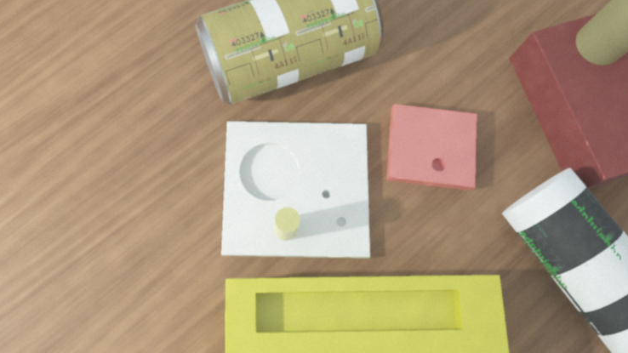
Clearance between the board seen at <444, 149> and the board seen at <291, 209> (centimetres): 1.5
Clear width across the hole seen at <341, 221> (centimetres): 0.7
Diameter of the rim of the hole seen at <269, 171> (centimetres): 4.3
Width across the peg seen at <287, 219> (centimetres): 1.6
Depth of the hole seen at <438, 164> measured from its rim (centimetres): 0.6
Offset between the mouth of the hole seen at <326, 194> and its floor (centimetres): 0.7
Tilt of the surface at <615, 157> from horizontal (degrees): 0
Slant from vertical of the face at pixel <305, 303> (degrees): 90
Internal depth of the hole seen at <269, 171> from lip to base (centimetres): 0.7
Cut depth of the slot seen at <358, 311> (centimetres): 1.2
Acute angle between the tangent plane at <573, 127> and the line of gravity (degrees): 1
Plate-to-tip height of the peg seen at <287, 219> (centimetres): 4.0
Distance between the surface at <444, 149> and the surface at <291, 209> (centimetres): 13.0
